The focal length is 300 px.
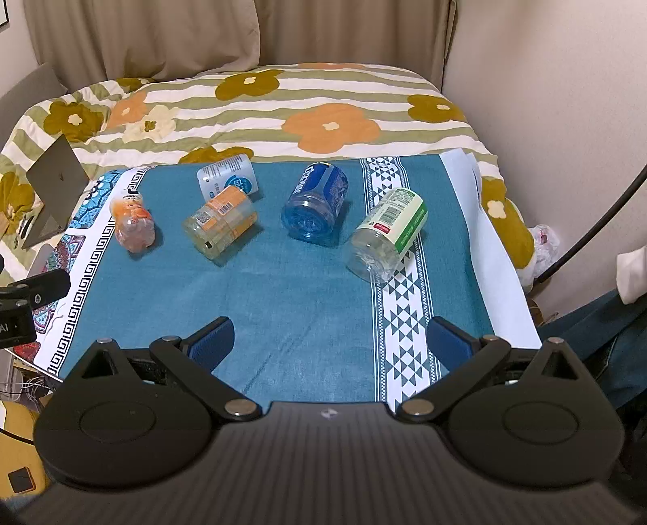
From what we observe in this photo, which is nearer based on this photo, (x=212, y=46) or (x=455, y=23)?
(x=455, y=23)

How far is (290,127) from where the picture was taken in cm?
86.0

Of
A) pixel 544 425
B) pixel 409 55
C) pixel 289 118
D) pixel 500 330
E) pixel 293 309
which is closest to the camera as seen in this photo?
pixel 544 425

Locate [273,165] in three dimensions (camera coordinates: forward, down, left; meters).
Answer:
(0.471, -0.140, 0.089)

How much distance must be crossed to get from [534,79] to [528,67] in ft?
0.167

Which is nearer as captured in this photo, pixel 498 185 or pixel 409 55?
pixel 498 185

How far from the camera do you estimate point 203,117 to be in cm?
93.0

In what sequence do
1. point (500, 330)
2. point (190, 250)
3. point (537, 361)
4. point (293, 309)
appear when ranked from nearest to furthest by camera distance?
point (537, 361) < point (500, 330) < point (293, 309) < point (190, 250)

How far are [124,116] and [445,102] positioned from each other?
51.64 inches

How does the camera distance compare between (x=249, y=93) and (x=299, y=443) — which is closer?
(x=299, y=443)

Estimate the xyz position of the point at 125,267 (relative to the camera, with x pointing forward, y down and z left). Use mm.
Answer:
(355, 23, 284)

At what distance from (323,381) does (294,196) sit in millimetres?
209

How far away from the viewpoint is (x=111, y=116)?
39.77 inches

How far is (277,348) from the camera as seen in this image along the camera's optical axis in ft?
0.994

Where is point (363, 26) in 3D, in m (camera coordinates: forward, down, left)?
(1.123, -1.062, -0.167)

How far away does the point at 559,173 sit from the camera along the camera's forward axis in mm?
633

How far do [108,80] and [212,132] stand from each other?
3.457 ft

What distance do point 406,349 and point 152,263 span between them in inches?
13.34

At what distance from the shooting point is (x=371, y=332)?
0.315 meters

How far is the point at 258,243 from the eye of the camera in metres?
0.381

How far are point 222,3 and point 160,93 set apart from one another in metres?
0.492

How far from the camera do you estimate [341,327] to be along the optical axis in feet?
1.042

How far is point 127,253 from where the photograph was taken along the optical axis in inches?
14.54
